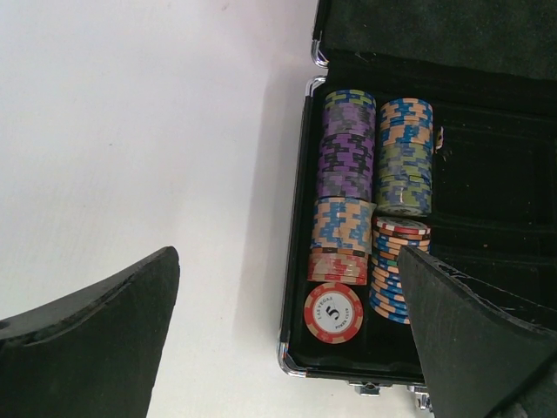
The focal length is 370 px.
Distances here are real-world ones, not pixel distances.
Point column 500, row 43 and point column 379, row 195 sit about 144 mm from each other.
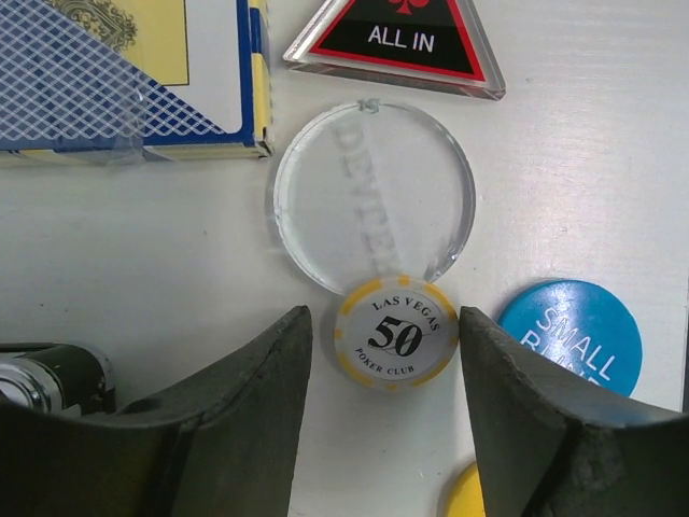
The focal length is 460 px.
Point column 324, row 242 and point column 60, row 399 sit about 82 mm from each other.
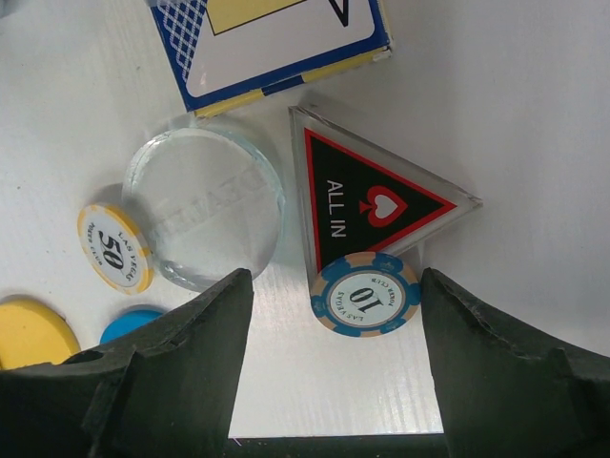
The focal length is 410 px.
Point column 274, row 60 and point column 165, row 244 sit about 87 mm from each other.
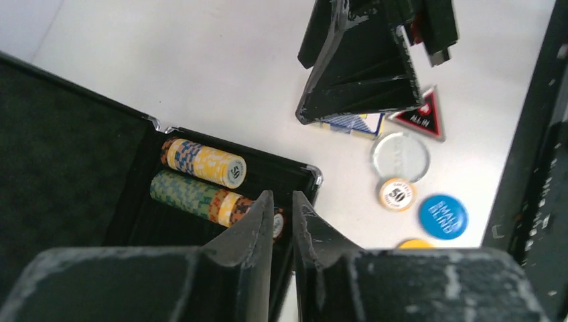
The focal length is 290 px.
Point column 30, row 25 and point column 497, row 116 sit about 676 mm from each other.
